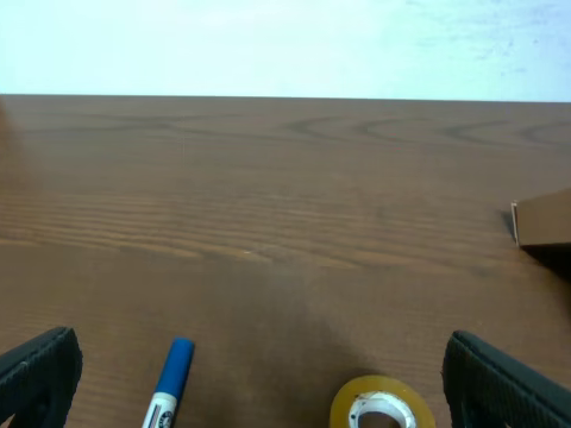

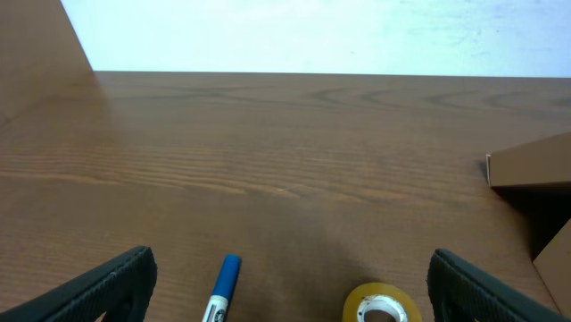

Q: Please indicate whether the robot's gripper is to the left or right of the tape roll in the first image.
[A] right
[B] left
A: [B]
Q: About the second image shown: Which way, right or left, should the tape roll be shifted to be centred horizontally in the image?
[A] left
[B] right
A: [A]
